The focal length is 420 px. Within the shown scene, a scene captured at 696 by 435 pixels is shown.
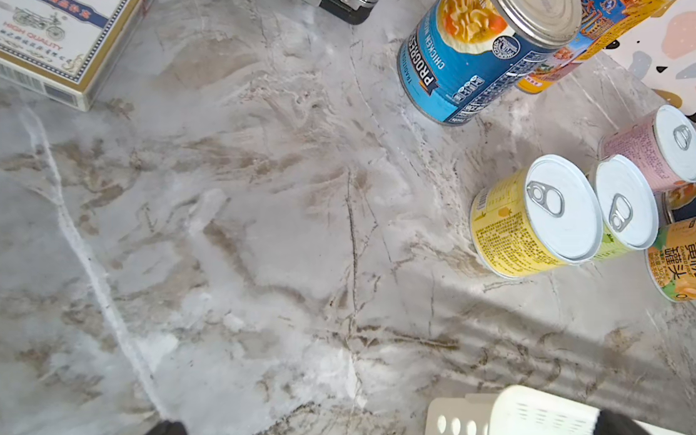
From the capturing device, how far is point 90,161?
237mm

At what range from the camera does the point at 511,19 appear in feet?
0.787

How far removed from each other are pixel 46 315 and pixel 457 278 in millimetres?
239

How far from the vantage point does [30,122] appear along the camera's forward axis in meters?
0.232

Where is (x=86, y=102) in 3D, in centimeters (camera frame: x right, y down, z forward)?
(-13.6, -5.7, 23.6)

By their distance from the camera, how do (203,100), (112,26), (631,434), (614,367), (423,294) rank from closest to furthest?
(631,434) < (112,26) < (203,100) < (423,294) < (614,367)

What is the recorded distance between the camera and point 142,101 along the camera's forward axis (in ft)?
0.835

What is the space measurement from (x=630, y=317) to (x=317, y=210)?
0.309 meters

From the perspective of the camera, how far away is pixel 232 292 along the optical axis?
24.7cm

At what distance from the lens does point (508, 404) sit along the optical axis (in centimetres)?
20.0

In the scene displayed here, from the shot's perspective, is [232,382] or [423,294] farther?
[423,294]

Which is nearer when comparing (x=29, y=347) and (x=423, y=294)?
(x=29, y=347)

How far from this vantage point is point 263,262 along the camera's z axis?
25.7cm

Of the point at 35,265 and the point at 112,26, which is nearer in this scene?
the point at 35,265

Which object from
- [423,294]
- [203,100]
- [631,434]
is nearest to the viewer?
[631,434]

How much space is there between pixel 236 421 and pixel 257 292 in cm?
6.3

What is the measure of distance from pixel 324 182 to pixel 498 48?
0.140 metres

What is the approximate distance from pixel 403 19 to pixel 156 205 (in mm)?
242

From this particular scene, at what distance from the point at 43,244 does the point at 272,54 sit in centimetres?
16.7

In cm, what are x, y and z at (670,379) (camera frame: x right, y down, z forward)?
(30.1, 14.1, 36.8)

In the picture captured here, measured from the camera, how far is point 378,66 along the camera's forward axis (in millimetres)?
328

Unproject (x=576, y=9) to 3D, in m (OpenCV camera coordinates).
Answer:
(0.155, -0.132, 0.265)

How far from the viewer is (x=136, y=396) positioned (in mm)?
219
